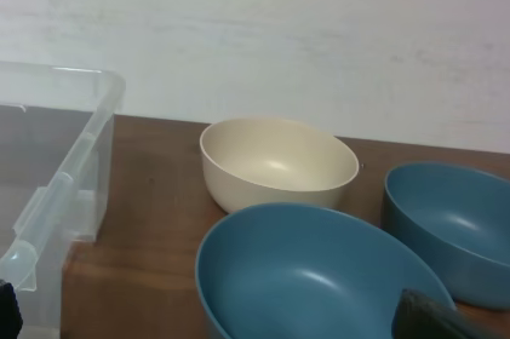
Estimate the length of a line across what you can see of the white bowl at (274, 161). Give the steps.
Real span ≈ 16.1 cm
Edges: (203, 166), (356, 160)
Span in pixels = sqrt((356 - 203)^2 + (166 - 160)^2) = 153 px
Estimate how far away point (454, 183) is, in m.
0.425
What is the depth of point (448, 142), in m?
0.601
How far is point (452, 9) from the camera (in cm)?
50.4
